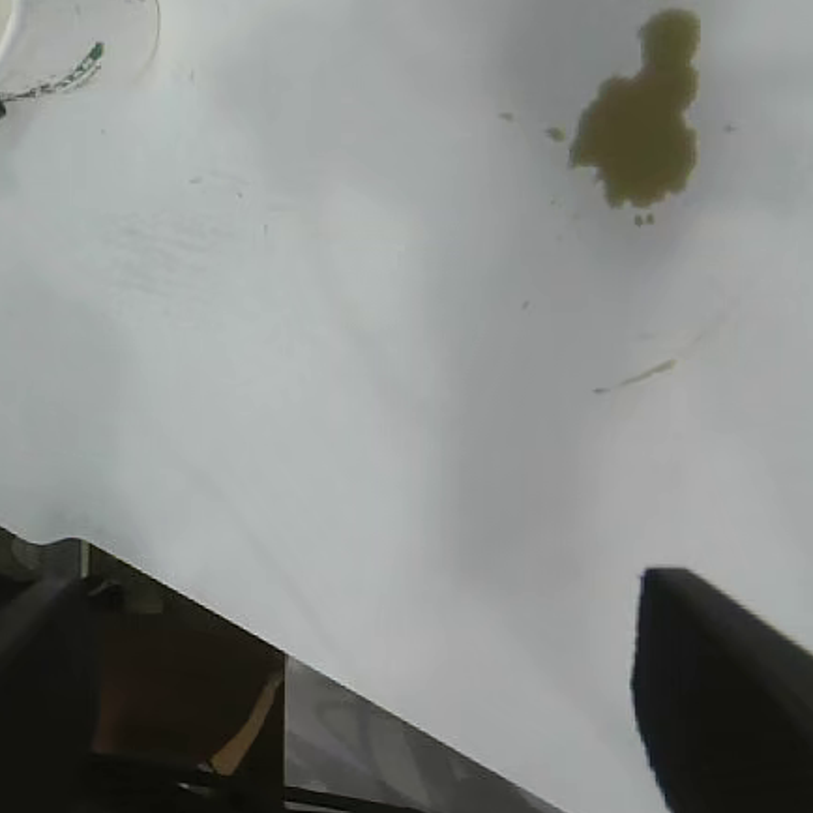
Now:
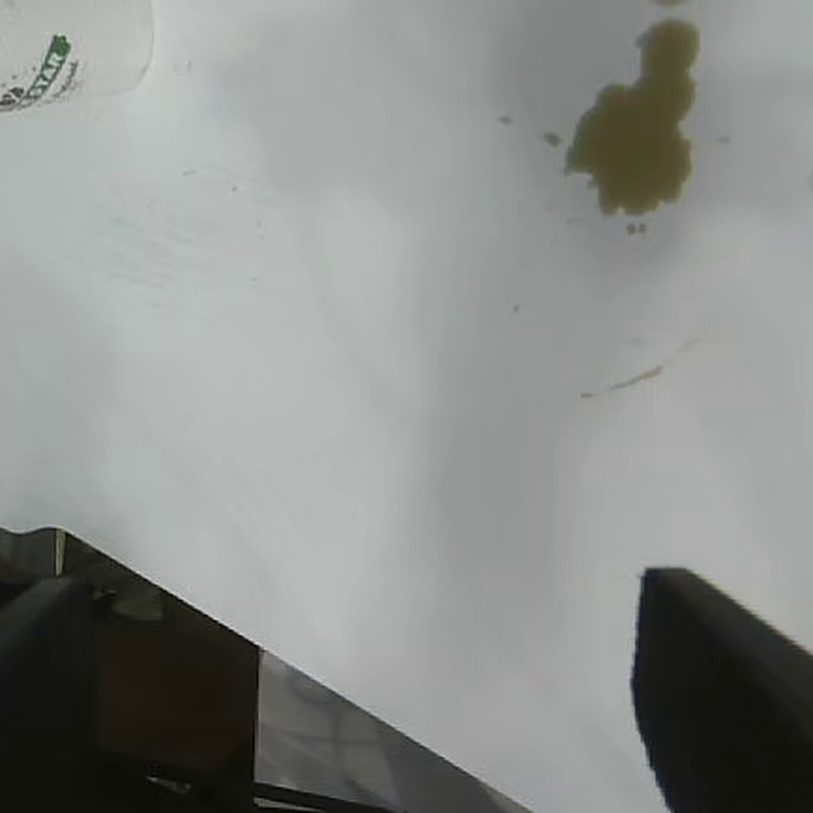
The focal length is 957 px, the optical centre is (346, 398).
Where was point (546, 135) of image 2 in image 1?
[549, 131]
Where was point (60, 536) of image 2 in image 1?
[84, 547]
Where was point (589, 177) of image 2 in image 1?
[594, 170]
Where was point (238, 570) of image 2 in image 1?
[259, 575]
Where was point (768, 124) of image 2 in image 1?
[773, 111]
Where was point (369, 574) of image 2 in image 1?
[389, 575]
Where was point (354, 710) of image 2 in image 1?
[379, 712]
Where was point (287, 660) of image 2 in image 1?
[310, 663]
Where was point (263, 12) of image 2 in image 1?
[262, 18]
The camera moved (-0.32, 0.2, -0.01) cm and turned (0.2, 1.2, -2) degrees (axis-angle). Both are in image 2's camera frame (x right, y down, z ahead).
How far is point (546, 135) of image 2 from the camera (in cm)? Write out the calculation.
In image 1: (549, 131)
Lens distortion: small
Corrected for the turn = (549, 131) rotated by (-0.2, -1.2, 2) degrees = (537, 143)
Disparity in x = 537 - 546 = -9 px, too small to triangulate
Depth ≈ 30.5 cm
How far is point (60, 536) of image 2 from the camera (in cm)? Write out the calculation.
In image 1: (84, 547)
Lens distortion: small
Corrected for the turn = (84, 547) rotated by (-0.2, -1.2, 2) degrees = (57, 542)
Disparity in y = 542 - 536 = 6 px, too small to triangulate
Depth ≈ 51.0 cm
